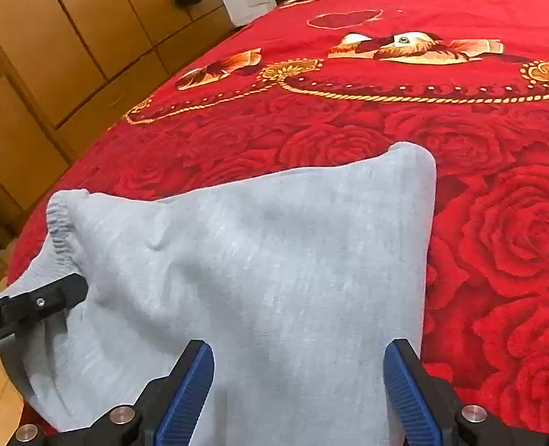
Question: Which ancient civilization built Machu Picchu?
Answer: The Inca

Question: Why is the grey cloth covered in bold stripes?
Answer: It isn't striped; the grey cloth looks plain.

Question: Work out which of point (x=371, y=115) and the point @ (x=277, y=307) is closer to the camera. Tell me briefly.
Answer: The point @ (x=277, y=307), I think.

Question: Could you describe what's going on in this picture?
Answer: A piece of light grey cloth is spread over a bright red, patterned fabric, with dark gripper fingers reaching in from the bottom edge. Brown panelling is visible in the upper left corner.

